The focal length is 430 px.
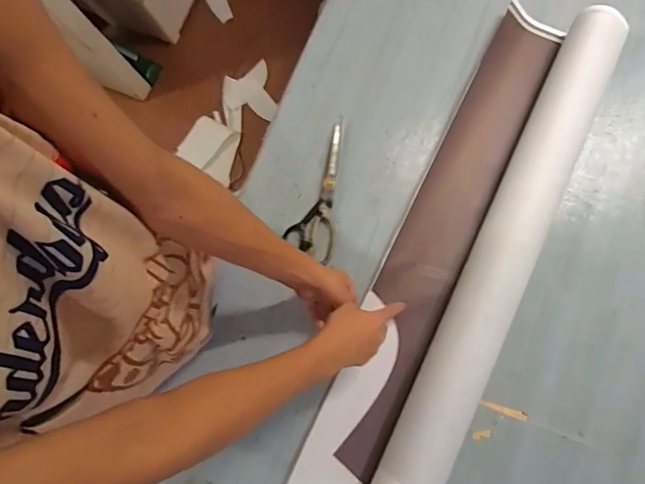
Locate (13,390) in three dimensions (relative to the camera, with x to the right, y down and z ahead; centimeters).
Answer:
(-19.8, 9.5, 29.5)

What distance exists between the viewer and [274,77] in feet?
5.191

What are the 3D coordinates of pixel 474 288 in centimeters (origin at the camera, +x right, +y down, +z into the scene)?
(23.4, 7.1, 65.1)

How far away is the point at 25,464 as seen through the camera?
273mm

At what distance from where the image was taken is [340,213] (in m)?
0.716

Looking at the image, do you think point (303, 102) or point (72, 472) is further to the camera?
point (303, 102)

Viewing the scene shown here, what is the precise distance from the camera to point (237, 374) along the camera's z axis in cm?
42.9

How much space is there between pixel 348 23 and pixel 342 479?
0.772 m

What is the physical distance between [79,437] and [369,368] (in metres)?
0.436

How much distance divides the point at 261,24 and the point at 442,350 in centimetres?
148.4

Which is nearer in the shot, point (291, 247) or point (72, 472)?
point (72, 472)

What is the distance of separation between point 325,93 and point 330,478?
2.033ft

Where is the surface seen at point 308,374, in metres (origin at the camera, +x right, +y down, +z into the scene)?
(-0.014, 0.143, 0.472)

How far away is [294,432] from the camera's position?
666 mm

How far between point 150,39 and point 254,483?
5.229 ft

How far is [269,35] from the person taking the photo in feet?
5.372

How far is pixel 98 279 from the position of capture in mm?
342

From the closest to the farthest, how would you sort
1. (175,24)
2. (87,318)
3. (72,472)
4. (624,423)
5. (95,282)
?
(72,472)
(95,282)
(87,318)
(624,423)
(175,24)

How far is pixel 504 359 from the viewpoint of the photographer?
0.649 metres

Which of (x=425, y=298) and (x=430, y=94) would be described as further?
(x=430, y=94)

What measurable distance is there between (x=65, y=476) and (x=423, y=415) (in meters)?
0.483

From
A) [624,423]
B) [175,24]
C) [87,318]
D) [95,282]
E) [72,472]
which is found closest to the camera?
[72,472]

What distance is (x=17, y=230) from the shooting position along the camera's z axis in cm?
27.8
